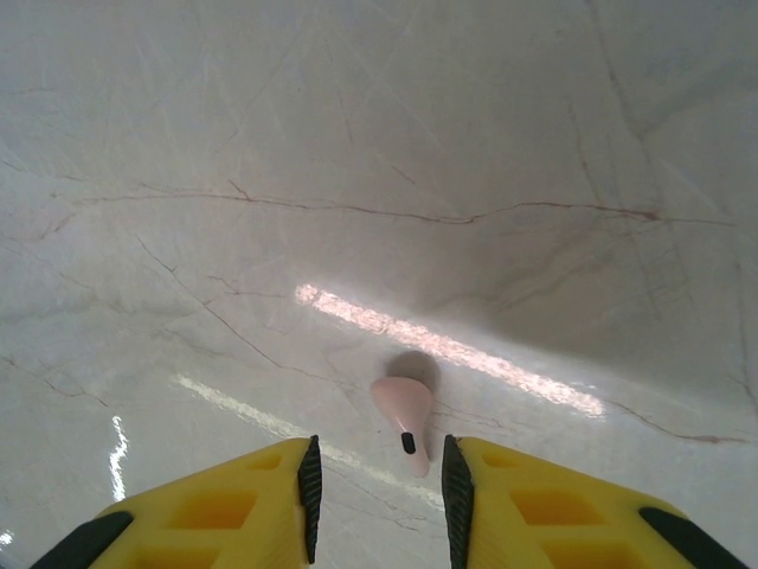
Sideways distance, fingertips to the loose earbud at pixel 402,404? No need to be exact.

6 millimeters to the right

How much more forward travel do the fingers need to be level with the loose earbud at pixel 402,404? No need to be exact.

around 27 millimeters

